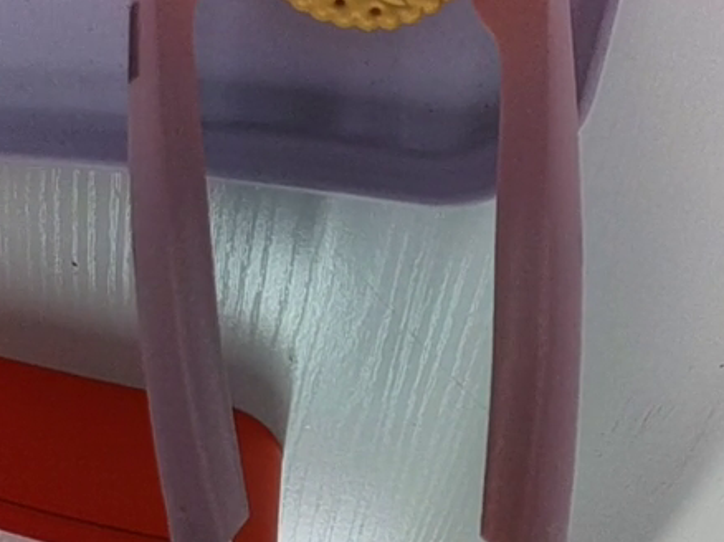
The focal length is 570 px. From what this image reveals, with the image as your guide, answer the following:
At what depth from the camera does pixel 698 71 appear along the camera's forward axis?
127 millimetres

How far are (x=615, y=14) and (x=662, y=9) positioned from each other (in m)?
0.02

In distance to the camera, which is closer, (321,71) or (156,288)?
(156,288)

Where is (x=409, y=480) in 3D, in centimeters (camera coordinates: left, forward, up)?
(-1.6, 18.5, -7.2)

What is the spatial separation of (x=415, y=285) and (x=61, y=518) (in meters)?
0.11

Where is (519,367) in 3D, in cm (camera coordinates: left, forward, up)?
(-2.0, 6.9, -1.2)

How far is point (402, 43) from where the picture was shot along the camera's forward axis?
0.396ft

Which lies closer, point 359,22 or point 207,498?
point 207,498

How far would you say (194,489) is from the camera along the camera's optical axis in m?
0.06

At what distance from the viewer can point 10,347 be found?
15.2 centimetres

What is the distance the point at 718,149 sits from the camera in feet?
0.45

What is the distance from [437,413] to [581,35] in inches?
4.60

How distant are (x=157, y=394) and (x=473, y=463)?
14.4 cm

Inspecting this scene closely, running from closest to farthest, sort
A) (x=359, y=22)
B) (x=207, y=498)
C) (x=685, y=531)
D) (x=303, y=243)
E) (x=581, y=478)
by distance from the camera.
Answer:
(x=207, y=498), (x=359, y=22), (x=303, y=243), (x=581, y=478), (x=685, y=531)

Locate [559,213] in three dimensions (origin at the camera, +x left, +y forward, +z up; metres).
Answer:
(-0.024, 0.066, 0.007)

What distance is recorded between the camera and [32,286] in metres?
0.14

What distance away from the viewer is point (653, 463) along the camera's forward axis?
193 millimetres

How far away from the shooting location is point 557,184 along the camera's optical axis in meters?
0.07

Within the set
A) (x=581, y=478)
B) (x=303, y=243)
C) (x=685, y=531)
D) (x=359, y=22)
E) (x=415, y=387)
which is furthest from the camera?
(x=685, y=531)

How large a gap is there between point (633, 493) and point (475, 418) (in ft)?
0.29

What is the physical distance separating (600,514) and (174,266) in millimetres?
210

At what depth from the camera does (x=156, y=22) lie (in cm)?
6.4

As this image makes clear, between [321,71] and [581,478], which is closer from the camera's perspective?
[321,71]
